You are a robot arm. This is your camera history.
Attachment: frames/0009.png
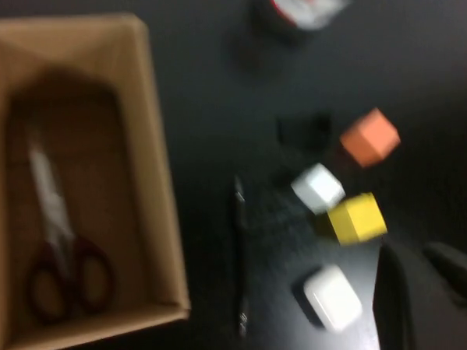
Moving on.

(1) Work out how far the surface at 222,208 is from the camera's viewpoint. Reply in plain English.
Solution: The scene depth at the surface at 222,208 is 457 millimeters.
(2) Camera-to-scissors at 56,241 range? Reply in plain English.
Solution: The z-distance from the camera to the scissors at 56,241 is 398 millimeters.
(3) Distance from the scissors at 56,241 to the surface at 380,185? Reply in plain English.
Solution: The distance from the surface at 380,185 to the scissors at 56,241 is 332 millimeters.
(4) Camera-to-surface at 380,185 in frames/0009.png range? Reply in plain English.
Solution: The camera's distance to the surface at 380,185 in frames/0009.png comes out to 514 millimeters.
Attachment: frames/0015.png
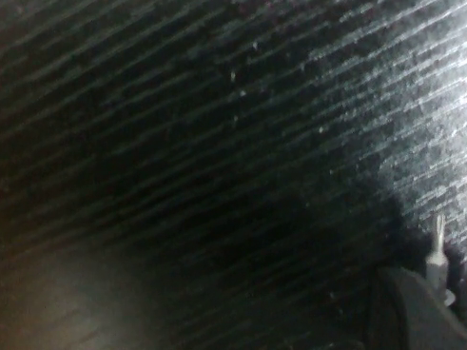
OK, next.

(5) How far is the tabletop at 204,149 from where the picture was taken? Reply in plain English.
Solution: The tabletop at 204,149 lies at roughly 121 millimeters from the camera.
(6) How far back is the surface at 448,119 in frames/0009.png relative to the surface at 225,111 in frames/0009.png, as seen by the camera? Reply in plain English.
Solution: The range offset of the surface at 448,119 in frames/0009.png beyond the surface at 225,111 in frames/0009.png is 85 millimeters.
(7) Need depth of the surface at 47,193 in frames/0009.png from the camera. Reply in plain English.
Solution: Measured from the camera, the surface at 47,193 in frames/0009.png is 405 millimeters away.
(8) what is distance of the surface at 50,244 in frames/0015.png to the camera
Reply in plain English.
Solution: The surface at 50,244 in frames/0015.png appears at a camera distance of 123 millimeters.
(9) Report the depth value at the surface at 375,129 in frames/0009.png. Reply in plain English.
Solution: The camera sees the surface at 375,129 in frames/0009.png at a depth of 493 millimeters.
